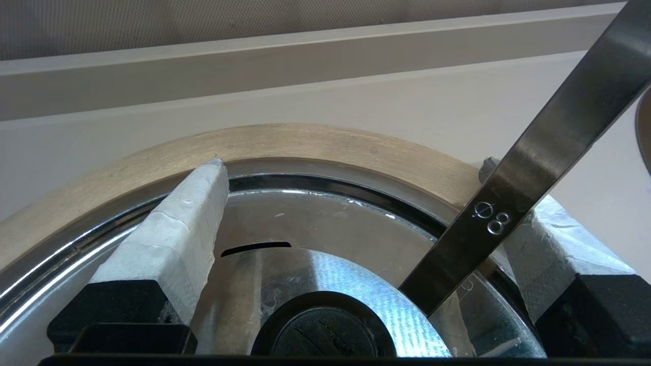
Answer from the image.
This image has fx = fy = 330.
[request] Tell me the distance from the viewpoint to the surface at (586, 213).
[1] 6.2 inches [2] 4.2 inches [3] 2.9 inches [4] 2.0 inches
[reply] [1] 6.2 inches
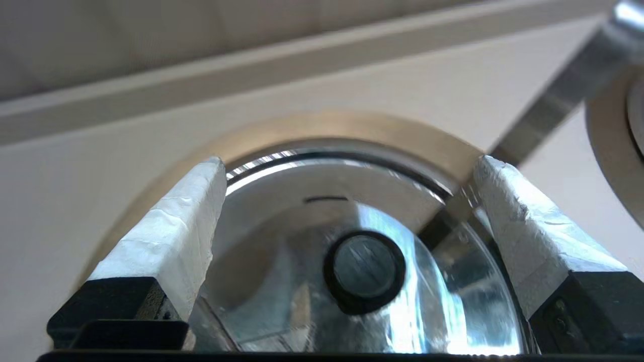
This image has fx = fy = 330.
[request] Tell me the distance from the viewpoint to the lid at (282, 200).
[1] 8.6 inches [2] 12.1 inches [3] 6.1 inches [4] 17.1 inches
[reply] [1] 8.6 inches
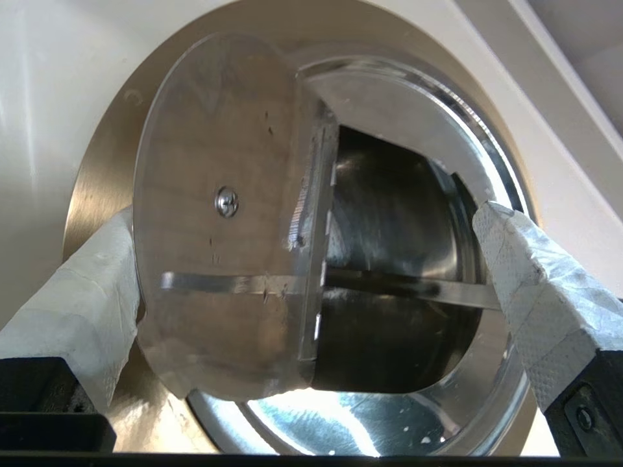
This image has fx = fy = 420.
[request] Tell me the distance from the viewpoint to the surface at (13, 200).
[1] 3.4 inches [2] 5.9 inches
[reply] [2] 5.9 inches
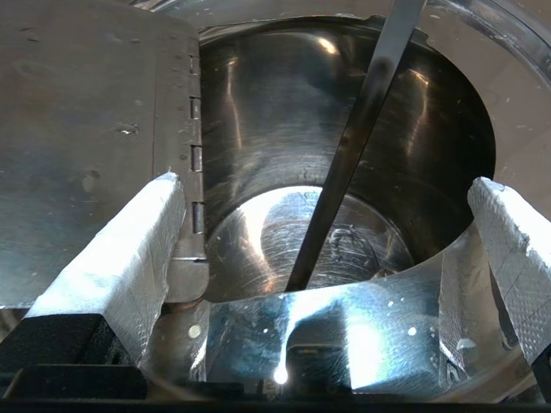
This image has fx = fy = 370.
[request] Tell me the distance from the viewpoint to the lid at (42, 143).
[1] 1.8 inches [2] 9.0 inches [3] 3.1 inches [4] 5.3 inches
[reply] [4] 5.3 inches
